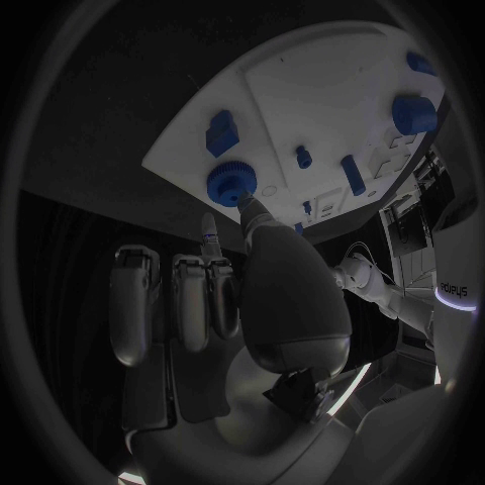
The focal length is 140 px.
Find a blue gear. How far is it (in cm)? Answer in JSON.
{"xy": [227, 181], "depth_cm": 13.9}
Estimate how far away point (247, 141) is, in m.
0.115
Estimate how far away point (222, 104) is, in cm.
8.1
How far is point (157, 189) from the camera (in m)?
0.151
